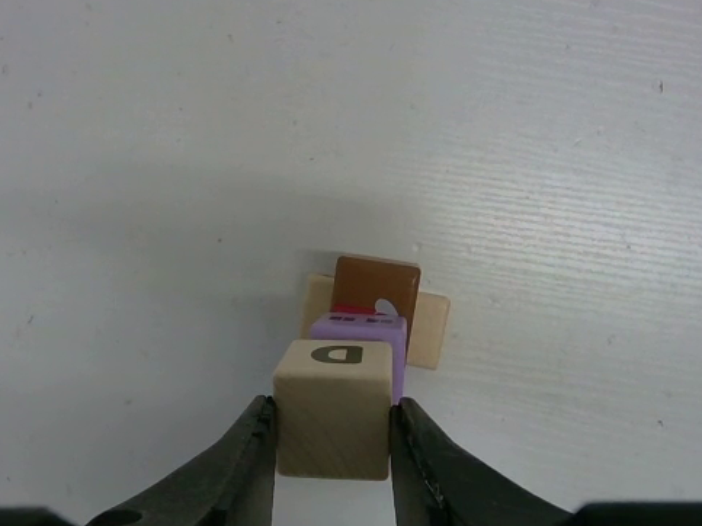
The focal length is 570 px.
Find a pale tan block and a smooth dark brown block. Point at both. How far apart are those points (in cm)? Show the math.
Pale tan block: at (332, 401), depth ≈ 14.0 cm
Smooth dark brown block: at (381, 285), depth ≈ 20.0 cm
Difference in the image plane ≈ 3.6 cm
Depth difference = 20.0 − 14.0 = 6.0 cm
Distance = √(difference in the image plane² + depth difference²) = √(3.6² + 6.0²) = 7.0 cm
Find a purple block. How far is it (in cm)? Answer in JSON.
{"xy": [336, 326], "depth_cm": 17.6}
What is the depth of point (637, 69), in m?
0.218
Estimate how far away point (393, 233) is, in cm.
23.7
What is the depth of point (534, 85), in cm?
22.3
